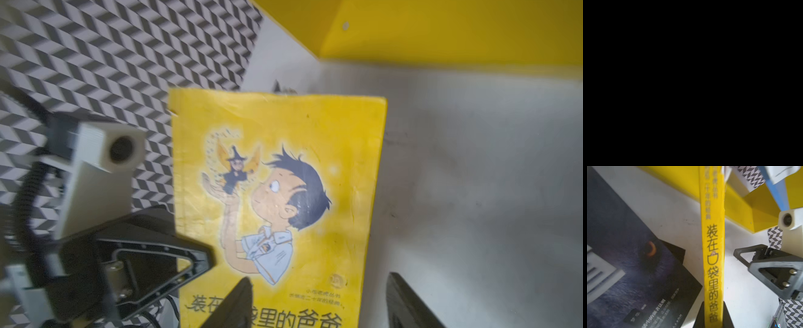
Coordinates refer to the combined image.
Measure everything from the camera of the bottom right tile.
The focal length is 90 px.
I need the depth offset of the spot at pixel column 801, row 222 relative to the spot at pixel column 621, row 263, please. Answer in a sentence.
The camera's distance to the spot at pixel column 801, row 222 is greater than its distance to the spot at pixel column 621, row 263 by 2.3 cm.
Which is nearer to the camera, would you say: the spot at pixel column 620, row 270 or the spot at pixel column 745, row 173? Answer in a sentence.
Of the spot at pixel column 620, row 270 and the spot at pixel column 745, row 173, nearest the camera position is the spot at pixel column 620, row 270.
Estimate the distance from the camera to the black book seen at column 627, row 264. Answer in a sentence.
As far as I can tell, the black book seen at column 627, row 264 is 10.9 cm from the camera.
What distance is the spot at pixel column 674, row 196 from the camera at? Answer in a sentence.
The spot at pixel column 674, row 196 has a depth from the camera of 19.2 cm.
